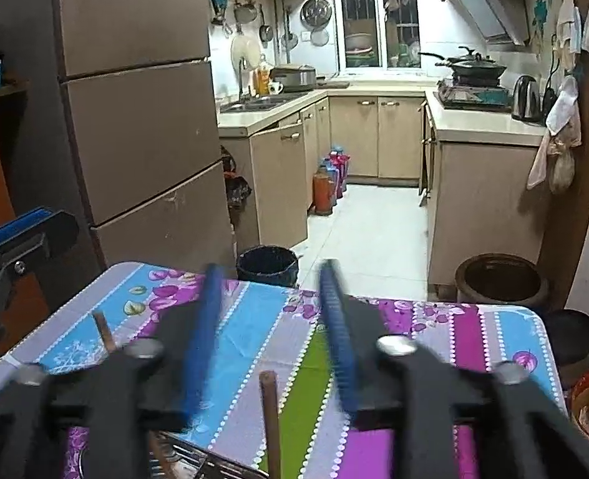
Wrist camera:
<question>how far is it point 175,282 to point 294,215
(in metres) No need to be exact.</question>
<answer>1.44 metres</answer>
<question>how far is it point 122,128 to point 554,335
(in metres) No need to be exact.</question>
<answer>1.57 metres</answer>
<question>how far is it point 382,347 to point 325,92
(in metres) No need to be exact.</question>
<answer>2.99 metres</answer>
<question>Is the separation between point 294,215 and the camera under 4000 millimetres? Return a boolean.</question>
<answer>true</answer>
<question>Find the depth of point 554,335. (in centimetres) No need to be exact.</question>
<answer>117 centimetres</answer>
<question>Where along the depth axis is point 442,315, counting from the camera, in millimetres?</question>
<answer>544 millimetres</answer>
